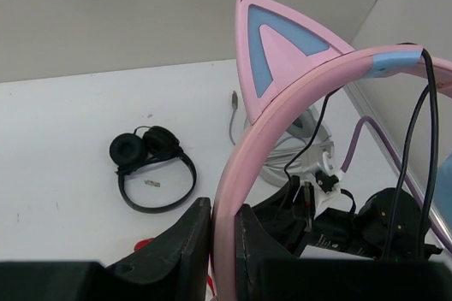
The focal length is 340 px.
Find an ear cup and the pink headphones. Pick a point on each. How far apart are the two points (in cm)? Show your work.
Ear cup: pixel (127, 150), depth ≈ 64.7 cm
Pink headphones: pixel (292, 60), depth ≈ 13.4 cm
Difference across the image ≈ 23.3 cm
Depth difference = 64.7 - 13.4 = 51.3 cm
Distance = √(difference across the image² + depth difference²) = √(23.3² + 51.3²) = 56.3 cm
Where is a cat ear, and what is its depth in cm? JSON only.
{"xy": [281, 43], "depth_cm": 13.5}
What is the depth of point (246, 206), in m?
0.133
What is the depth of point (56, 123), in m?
0.689
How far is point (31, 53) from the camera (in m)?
0.672
